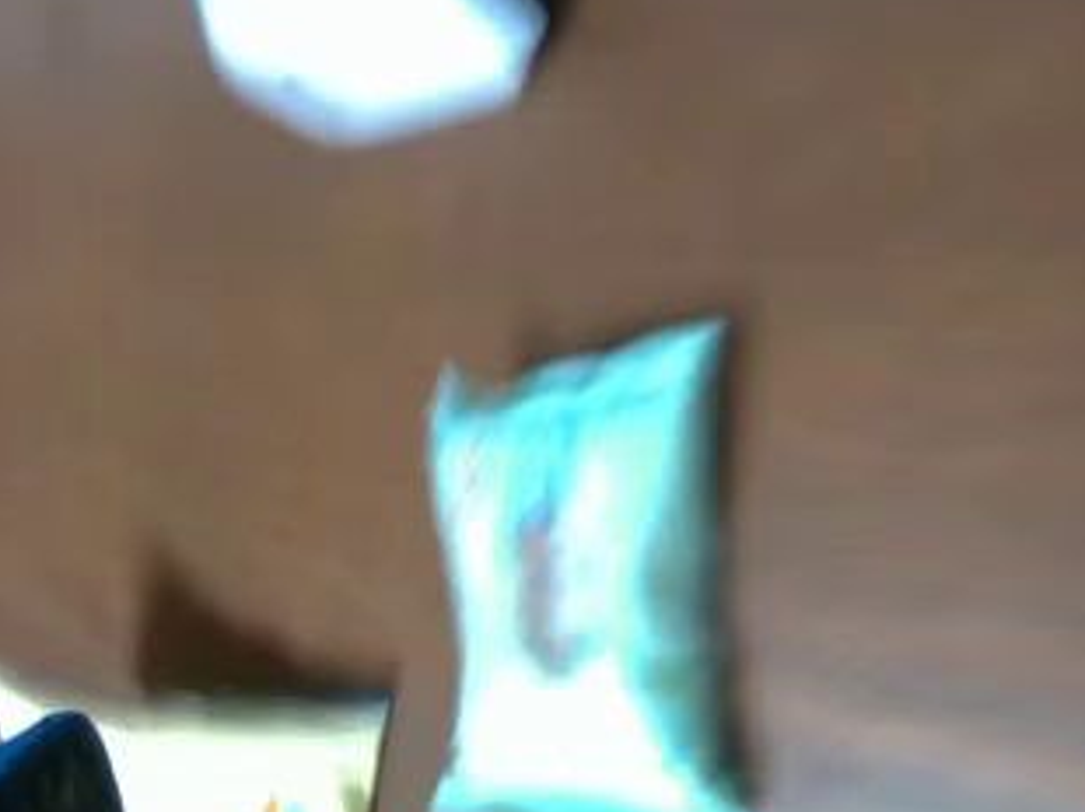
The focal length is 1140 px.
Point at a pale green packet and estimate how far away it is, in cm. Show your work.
Location: (572, 456)
Endpoints: (456, 600), (714, 586)
Size in the image = sqrt((714 - 456)^2 + (600 - 586)^2) = 258 px
True size: about 7.0 cm
Depth = focal length * true size / size in the image = 1140 * 7.0 / 258 = 30.9 cm
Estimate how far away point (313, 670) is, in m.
0.37
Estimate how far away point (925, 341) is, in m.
0.28
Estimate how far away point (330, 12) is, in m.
0.31
